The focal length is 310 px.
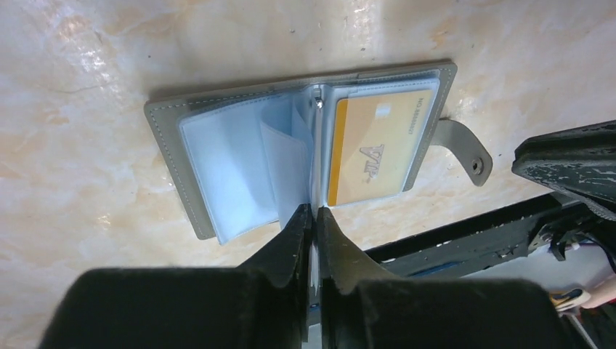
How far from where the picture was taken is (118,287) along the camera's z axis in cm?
3.2

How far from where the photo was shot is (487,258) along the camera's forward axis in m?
0.401

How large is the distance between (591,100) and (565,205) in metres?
0.178

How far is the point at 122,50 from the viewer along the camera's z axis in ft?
0.410

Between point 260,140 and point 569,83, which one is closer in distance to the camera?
point 260,140

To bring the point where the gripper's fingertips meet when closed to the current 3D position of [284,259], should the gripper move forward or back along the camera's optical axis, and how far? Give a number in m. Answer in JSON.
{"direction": "back", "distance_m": 0.065}

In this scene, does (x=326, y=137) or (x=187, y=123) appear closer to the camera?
(x=187, y=123)

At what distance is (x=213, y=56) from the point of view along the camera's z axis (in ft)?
0.446

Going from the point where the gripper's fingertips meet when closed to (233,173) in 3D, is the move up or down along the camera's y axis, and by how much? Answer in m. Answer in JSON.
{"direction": "up", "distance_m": 0.020}

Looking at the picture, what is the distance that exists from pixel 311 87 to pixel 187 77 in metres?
0.058

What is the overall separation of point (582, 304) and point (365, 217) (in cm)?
81.3

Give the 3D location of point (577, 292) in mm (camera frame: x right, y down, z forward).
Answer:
(582, 260, 684)

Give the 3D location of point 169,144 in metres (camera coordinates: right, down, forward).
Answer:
(-0.073, -0.015, 0.159)

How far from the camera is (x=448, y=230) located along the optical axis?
1.095ft

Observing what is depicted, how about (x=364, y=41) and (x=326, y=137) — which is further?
(x=326, y=137)

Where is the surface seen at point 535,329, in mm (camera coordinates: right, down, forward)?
(21, 15, 29)

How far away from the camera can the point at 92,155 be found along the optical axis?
156mm

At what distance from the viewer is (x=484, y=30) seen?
161 millimetres

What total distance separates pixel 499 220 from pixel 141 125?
0.357 meters

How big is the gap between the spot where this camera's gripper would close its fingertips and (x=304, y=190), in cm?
1.2

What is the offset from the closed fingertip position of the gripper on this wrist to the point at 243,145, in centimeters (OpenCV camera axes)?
(-3.7, -3.5, 1.8)

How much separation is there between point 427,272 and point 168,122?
1.145 ft

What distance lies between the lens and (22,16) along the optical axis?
0.358 feet

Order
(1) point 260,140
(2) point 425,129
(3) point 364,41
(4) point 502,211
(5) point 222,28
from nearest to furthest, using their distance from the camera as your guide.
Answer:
(5) point 222,28 < (3) point 364,41 < (1) point 260,140 < (2) point 425,129 < (4) point 502,211

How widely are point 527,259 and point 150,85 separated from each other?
52.3cm

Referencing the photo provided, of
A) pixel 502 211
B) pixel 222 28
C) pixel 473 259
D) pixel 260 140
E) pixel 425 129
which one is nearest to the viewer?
pixel 222 28

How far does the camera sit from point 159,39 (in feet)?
0.412
